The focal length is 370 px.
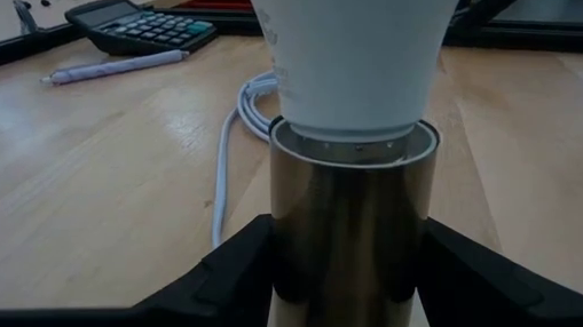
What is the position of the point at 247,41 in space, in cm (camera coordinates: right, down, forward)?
(-5.5, -15.7, 48.2)

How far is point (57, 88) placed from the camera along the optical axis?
1.163ft

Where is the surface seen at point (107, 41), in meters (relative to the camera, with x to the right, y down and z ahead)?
(-0.209, -0.138, 0.431)

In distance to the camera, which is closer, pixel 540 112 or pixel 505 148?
pixel 505 148

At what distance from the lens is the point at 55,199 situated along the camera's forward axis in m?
0.207

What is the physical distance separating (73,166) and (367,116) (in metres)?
0.223

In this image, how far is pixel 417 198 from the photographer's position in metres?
0.077

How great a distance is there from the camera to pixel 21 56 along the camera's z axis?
17.36 inches

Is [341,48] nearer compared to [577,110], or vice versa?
[341,48]

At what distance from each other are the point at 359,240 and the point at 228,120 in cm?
21.9

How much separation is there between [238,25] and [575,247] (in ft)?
1.520

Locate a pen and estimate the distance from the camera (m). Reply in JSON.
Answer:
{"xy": [113, 65], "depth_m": 0.383}

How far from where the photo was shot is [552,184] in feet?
0.662

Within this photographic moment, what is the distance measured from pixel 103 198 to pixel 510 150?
0.818 ft

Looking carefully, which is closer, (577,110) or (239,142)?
(239,142)

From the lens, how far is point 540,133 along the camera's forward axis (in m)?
0.254

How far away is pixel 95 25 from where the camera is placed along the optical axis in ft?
1.443

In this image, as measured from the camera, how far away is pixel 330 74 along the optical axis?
0.066 m
